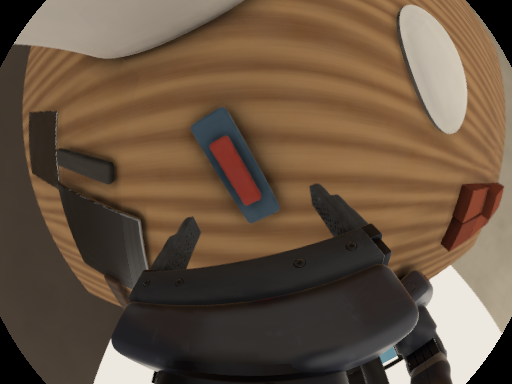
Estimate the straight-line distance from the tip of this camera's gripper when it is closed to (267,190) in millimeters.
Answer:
49

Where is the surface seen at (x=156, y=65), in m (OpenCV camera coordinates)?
(-0.127, -0.162, 0.151)

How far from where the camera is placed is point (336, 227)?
0.095m

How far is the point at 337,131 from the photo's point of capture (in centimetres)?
19.1

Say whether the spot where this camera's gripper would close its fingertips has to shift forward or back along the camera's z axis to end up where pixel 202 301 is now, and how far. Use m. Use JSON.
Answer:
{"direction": "back", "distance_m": 0.105}

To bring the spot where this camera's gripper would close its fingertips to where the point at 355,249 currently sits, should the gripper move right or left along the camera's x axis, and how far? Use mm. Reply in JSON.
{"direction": "right", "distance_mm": 40}

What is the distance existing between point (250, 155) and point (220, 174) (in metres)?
0.040

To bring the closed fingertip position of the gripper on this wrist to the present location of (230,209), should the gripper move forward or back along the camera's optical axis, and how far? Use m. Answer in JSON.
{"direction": "forward", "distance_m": 0.075}

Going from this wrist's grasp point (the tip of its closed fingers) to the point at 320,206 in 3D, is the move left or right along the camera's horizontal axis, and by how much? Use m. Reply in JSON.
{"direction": "right", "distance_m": 0.053}

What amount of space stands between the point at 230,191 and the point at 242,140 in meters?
0.060

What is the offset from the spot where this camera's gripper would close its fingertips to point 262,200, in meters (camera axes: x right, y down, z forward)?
(0.012, -0.007, 0.046)

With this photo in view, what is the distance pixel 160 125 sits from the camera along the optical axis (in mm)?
183

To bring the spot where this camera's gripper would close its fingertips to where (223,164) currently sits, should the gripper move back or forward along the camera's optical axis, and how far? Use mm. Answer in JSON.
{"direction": "forward", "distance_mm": 19}

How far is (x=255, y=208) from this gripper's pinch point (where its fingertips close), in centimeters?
5.0

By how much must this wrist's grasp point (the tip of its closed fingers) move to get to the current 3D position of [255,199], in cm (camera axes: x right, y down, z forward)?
(0.3, -0.9, 3.5)

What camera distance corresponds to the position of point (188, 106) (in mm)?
177

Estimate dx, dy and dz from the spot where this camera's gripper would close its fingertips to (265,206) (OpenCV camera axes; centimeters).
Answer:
(1.5, 0.0, 4.9)

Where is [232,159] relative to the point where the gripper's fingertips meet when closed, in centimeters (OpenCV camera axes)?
(-2.0, -5.1, 1.7)

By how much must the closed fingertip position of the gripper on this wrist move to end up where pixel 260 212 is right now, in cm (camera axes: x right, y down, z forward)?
(1.0, 0.8, 5.2)

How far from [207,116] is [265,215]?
13.3 centimetres
